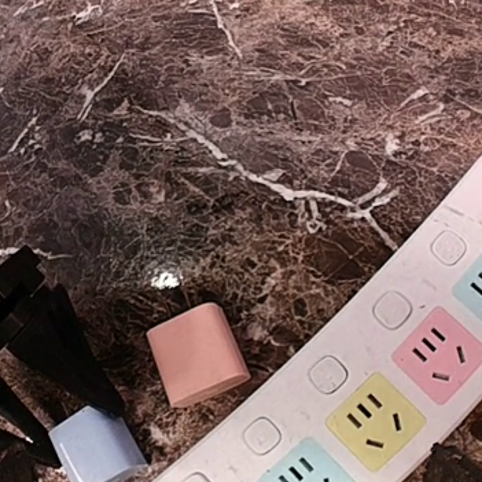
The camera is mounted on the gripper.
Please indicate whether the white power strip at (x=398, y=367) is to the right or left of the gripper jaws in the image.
right
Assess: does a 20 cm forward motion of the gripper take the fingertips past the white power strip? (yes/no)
yes
